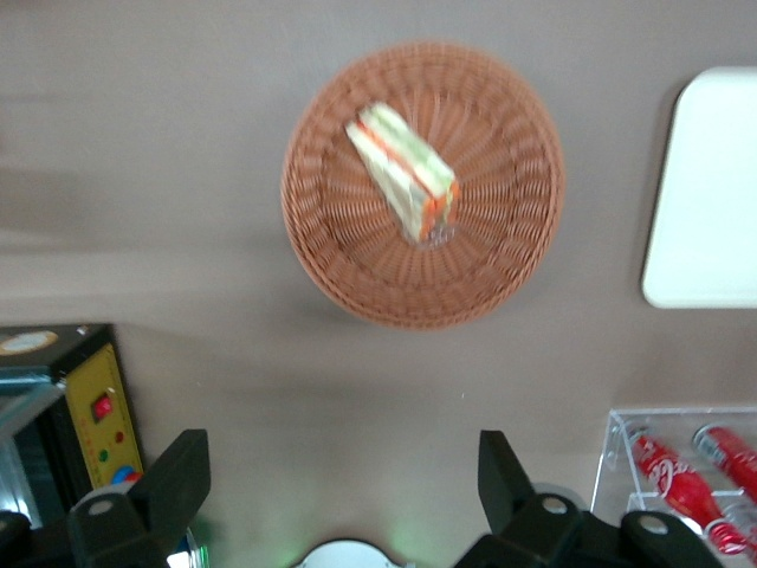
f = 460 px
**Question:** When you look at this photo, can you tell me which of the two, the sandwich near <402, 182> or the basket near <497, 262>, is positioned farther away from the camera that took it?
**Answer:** The basket, it's more distant.

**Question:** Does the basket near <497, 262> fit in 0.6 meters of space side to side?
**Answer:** yes

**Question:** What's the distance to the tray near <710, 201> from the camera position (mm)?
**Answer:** Estimated at 531 millimeters.

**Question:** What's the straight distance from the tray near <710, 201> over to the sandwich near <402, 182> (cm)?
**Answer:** I'd say 38.2 centimeters.

